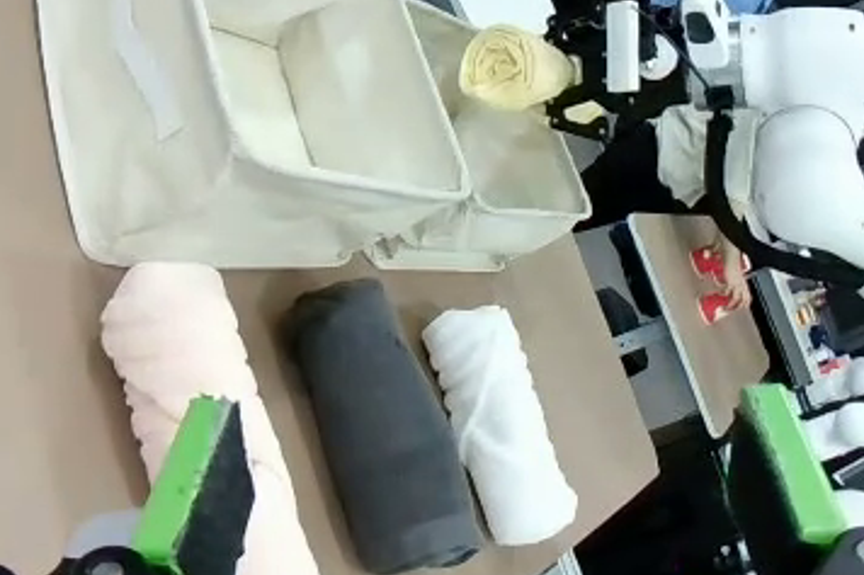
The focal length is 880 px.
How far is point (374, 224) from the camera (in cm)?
65.7
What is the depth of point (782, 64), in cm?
72.1
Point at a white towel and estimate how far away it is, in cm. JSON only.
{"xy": [472, 343], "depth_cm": 73.5}
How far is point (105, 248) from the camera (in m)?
0.49
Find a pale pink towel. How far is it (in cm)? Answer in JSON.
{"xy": [175, 350], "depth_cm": 43.5}
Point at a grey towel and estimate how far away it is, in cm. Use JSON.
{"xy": [387, 435], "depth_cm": 56.4}
